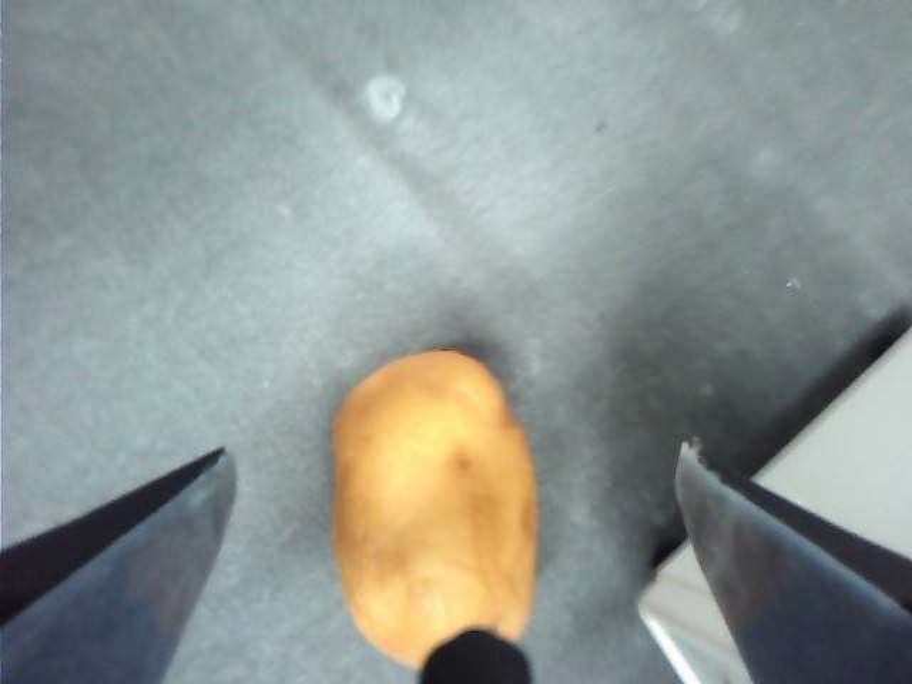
What's the distance from the claw tips to the potato?
About 3.5cm
